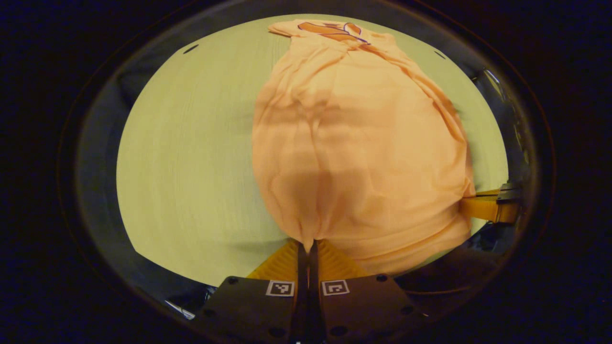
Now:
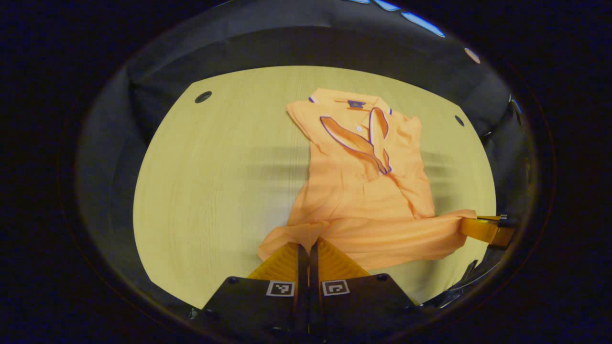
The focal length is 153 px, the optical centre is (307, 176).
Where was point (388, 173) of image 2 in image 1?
[376, 49]
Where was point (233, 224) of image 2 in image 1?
[212, 99]
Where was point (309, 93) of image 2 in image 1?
[289, 21]
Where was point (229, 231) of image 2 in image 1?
[207, 106]
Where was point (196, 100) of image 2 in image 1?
[182, 52]
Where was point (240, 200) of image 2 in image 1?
[223, 79]
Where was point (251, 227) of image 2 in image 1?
[232, 93]
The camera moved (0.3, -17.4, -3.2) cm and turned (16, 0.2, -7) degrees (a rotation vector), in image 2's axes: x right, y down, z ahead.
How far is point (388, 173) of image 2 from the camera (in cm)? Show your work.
Same point in image 1: (376, 49)
Lens distortion: too large to triangulate
Depth by eye ≈ 24.3 cm
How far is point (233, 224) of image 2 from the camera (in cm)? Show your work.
Same point in image 1: (212, 99)
Lens distortion: too large to triangulate
Depth by eye ≈ 21.2 cm
